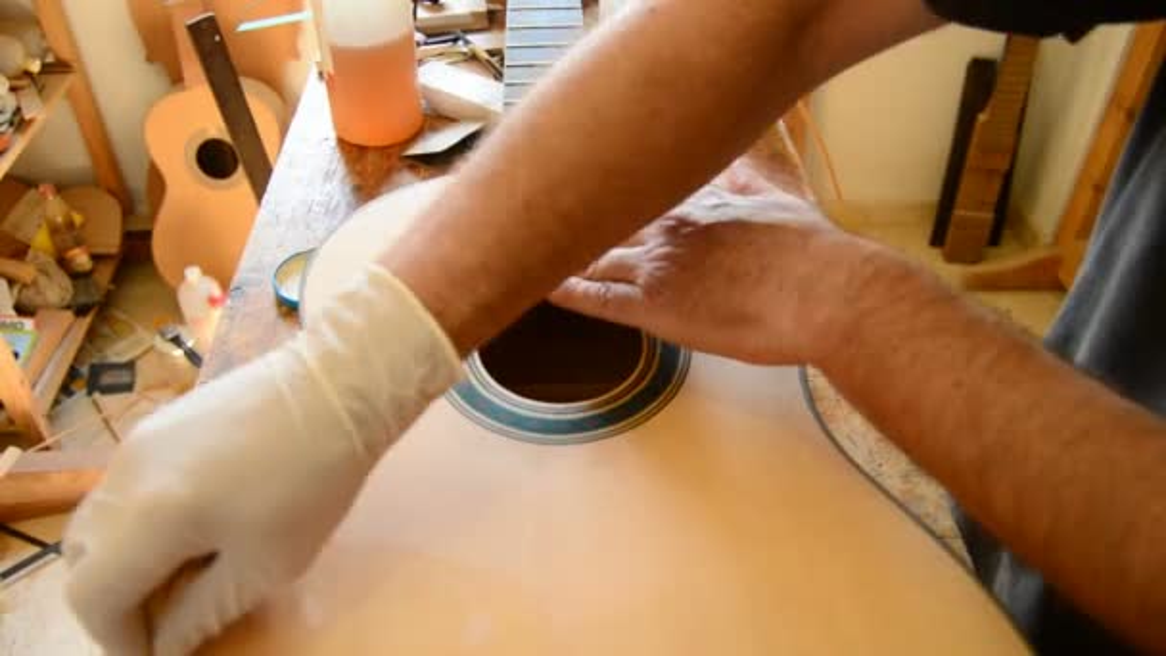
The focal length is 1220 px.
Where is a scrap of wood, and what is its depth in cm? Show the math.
Location: (1015, 273)
Edge pixels: (959, 282), (1059, 265)
Apparent size = sqrt((1059 - 959)**2 + (282 - 265)**2) = 101 px
Physical size ~ 22.1 cm
Distance from the camera = focal length * physical size / apparent size = 1220 * 22.1 / 101 = 267.0 cm
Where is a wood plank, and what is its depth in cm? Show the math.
Location: (990, 156)
Edge pixels: (959, 261), (1025, 37)
Apparent size = sqrt((1025 - 959)**2 + (261 - 37)**2) = 234 px
Physical size ~ 50.7 cm
Distance from the camera = focal length * physical size / apparent size = 1220 * 50.7 / 234 = 264.3 cm
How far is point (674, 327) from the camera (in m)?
1.440
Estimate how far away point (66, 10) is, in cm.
239.6
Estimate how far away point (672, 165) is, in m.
1.314
